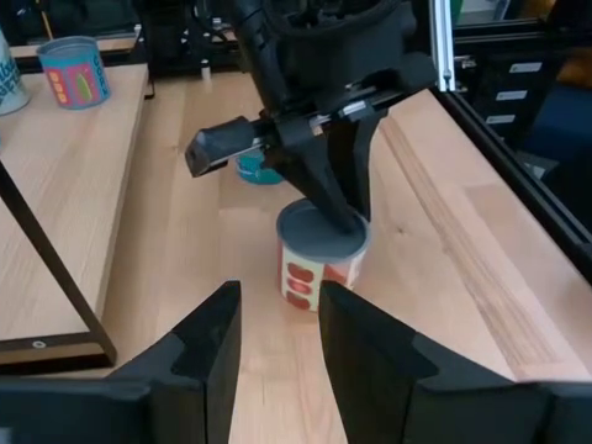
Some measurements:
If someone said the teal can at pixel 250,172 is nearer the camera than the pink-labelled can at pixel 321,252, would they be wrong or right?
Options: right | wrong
wrong
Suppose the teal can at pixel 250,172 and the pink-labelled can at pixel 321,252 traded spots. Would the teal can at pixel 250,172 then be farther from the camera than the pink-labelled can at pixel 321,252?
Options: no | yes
no
